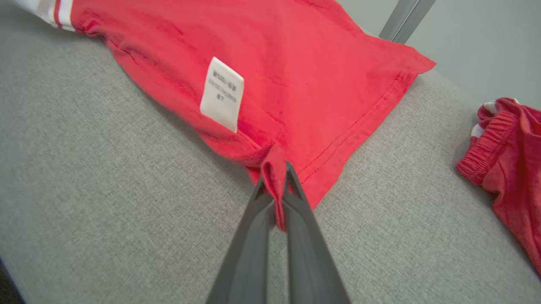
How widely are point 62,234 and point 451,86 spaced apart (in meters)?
0.409

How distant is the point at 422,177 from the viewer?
0.558 ft

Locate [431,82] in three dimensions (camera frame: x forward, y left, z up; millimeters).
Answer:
(254, -201, 84)

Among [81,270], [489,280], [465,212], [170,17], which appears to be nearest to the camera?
[81,270]

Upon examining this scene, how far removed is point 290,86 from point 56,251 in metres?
0.196

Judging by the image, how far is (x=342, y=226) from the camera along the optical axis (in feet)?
0.457

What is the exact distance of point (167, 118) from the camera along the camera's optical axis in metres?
0.159

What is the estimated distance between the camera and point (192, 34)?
0.188m

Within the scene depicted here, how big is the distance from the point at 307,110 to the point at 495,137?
151mm

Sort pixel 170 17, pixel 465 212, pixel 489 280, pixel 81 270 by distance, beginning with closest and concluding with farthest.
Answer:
pixel 81 270, pixel 489 280, pixel 465 212, pixel 170 17

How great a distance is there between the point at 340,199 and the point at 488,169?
0.126m

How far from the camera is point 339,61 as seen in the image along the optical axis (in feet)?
0.687

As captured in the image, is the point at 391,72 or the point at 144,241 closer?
the point at 144,241

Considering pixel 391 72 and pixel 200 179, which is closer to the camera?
pixel 200 179

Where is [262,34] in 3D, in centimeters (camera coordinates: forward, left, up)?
(20.2, 0.8, 11.3)

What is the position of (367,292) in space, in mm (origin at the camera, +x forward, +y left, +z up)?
(124, -59, -87)

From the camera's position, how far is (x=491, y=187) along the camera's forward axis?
0.158 metres

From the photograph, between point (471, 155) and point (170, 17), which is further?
point (170, 17)

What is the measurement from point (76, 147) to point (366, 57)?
26.9 centimetres

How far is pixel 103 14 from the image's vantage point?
18.7 centimetres

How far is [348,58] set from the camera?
0.701ft

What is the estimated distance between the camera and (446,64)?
1.524ft

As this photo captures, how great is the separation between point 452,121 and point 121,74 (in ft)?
1.082
